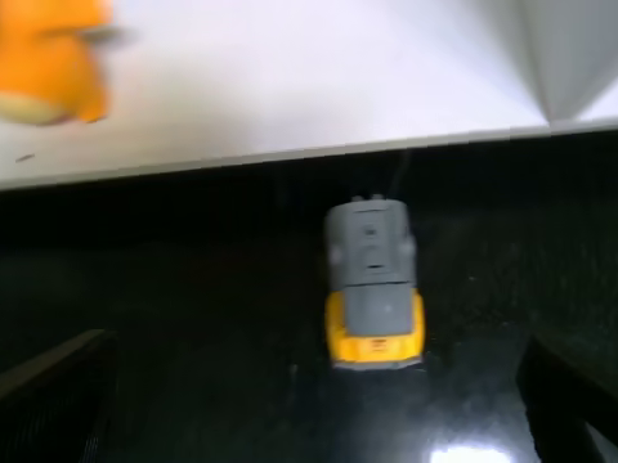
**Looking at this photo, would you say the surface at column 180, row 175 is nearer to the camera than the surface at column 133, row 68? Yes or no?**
no

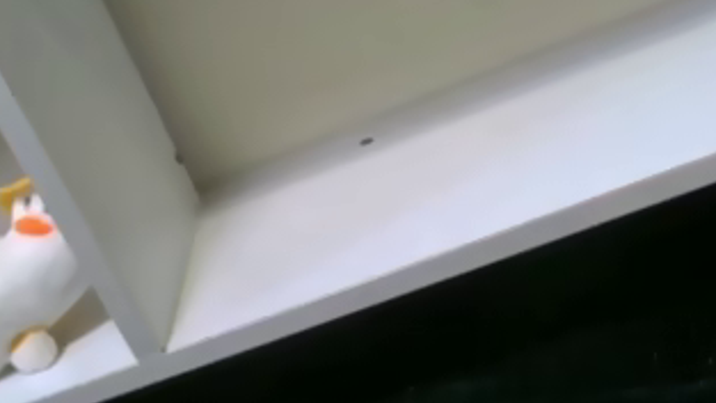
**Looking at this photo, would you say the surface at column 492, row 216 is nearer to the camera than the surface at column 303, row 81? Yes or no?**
yes

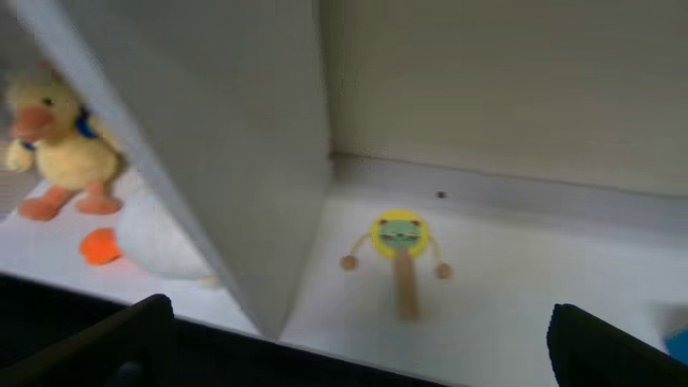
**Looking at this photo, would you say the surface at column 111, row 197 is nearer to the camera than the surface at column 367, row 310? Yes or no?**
no

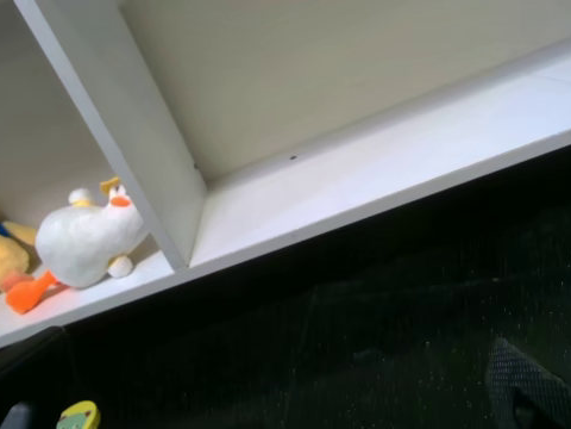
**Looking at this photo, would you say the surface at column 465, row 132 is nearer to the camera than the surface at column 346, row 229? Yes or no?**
yes

